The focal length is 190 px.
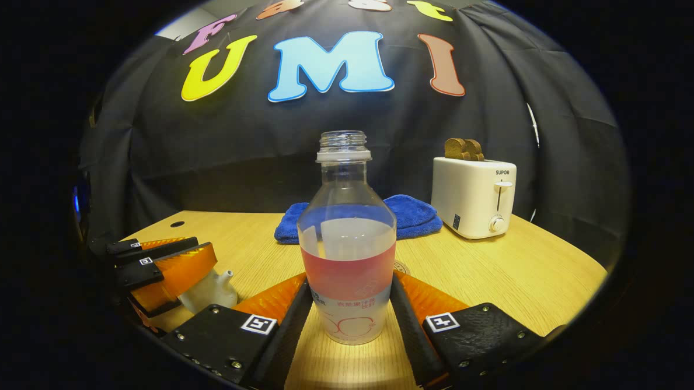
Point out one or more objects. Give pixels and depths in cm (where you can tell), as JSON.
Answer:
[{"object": "water bottle", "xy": [348, 253]}, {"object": "white toaster", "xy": [474, 198], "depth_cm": 26.2}]

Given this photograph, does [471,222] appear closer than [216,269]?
No

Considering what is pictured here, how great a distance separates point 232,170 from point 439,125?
0.639 metres

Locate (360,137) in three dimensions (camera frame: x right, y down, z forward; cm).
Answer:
(0.7, -3.5, 9.5)

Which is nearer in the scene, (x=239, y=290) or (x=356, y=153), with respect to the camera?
(x=356, y=153)

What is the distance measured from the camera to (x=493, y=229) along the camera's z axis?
0.255 metres

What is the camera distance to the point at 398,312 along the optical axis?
0.093 m

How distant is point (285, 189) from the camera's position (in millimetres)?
502

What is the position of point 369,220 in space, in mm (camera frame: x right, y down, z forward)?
(11, 15, 91)

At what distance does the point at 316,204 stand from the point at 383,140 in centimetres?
42.3

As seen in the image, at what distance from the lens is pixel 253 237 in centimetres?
36.3

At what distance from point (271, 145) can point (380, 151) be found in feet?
0.980

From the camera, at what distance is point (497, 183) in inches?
9.21

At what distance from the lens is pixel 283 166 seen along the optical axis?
0.483 metres

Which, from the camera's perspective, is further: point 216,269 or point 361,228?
point 216,269

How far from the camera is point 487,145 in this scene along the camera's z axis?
0.470m

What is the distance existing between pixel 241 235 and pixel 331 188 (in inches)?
14.85

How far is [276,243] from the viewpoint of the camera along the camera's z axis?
1.103 ft
